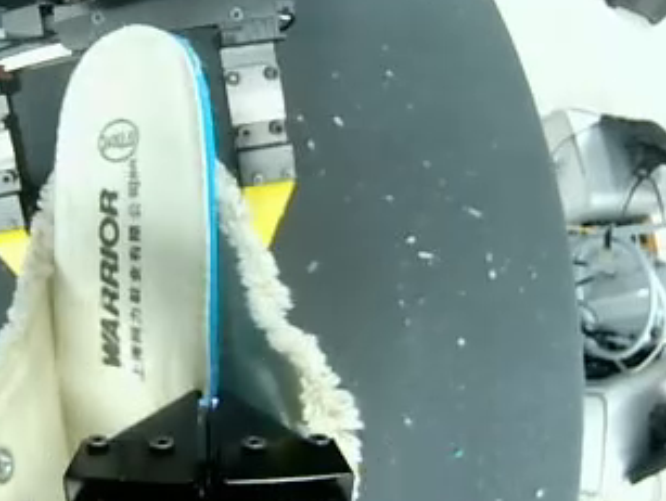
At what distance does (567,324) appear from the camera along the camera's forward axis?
24.2 cm

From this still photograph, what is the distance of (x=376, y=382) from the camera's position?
20.0 cm

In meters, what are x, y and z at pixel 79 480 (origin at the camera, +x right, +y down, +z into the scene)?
(-0.042, 0.042, 0.065)

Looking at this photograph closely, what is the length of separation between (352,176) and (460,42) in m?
0.129

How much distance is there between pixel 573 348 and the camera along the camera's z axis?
24.1 cm

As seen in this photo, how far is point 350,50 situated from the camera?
0.234 metres

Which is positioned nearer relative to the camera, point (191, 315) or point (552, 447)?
point (191, 315)

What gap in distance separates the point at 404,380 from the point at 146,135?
152 millimetres

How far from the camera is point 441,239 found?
0.224 meters

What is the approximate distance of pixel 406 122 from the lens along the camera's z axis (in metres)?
0.233

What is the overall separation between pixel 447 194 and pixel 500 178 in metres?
0.039

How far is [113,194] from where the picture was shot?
0.116m

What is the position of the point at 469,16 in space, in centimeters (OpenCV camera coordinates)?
(10.1, -15.2, 27.2)

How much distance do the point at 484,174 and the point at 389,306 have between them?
0.094 metres

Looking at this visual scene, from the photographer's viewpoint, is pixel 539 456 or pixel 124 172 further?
pixel 539 456

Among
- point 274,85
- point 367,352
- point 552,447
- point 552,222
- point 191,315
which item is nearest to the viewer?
point 191,315

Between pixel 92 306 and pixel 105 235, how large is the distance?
0.021 metres

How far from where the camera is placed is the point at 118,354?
0.113m

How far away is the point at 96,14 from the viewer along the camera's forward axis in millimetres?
120

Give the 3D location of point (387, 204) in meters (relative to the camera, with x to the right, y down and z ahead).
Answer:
(0.026, -0.021, 0.219)

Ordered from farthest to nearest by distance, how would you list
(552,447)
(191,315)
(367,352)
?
(552,447), (367,352), (191,315)

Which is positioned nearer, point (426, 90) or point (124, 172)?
point (124, 172)

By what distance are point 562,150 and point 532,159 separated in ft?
2.379
